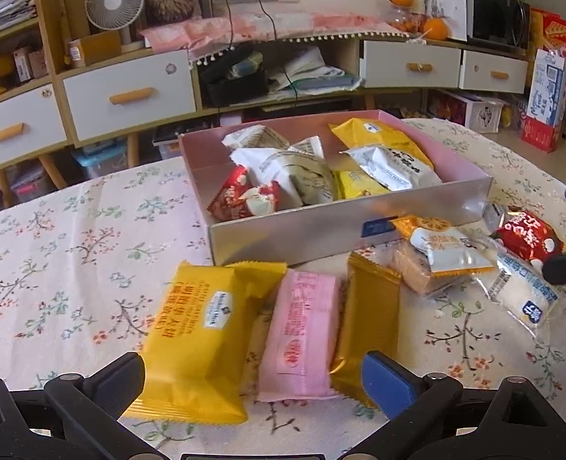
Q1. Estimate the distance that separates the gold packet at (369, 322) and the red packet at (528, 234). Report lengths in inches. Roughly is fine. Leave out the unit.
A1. 7

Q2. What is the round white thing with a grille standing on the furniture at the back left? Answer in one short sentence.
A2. It is a small fan.

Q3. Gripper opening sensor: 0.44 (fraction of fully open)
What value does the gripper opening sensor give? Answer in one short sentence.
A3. The gripper opening sensor reads 0.44 of fully open.

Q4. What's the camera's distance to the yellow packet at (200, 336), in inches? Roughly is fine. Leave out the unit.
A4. 7

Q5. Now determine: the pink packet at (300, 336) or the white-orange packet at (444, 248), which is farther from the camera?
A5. white-orange packet

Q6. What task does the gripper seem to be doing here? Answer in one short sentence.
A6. It seems to be picking up or sorting small packets between the cloth and the box.

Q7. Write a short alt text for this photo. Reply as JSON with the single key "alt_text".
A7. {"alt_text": "Wrapped snack packets in and around an open box on a floral cloth, with a gripper at the bottom edge."}

